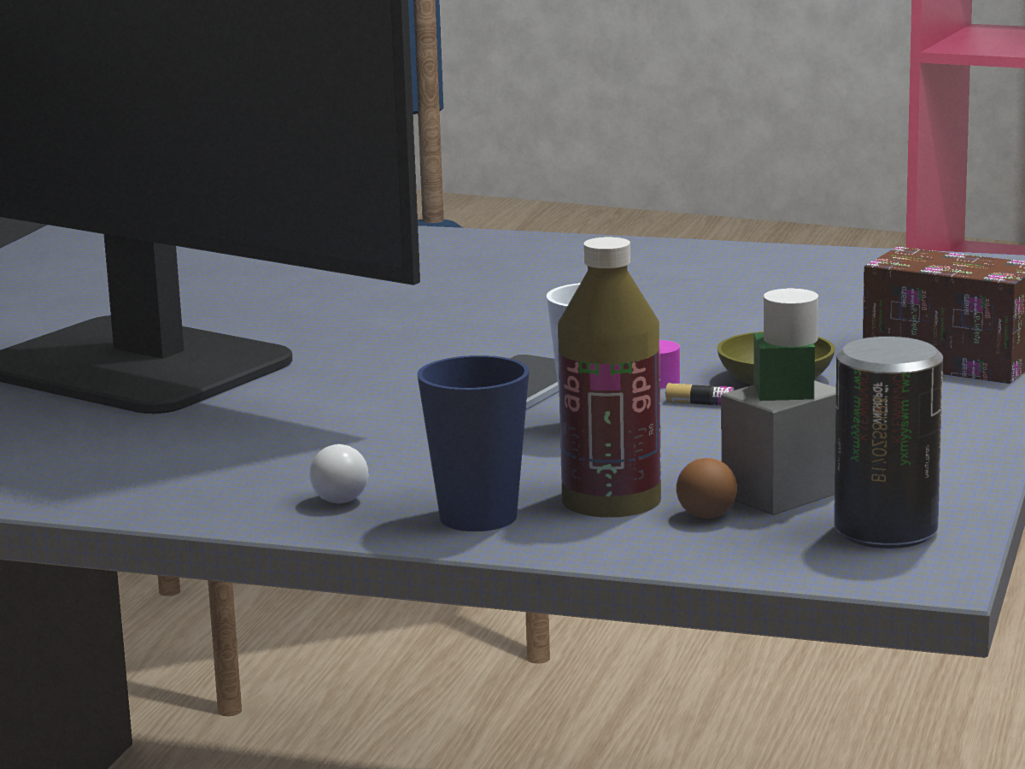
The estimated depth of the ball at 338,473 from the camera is 1.5 m.
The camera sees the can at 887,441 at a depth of 1.4 m.
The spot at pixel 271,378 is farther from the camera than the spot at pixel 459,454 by 0.3 m.
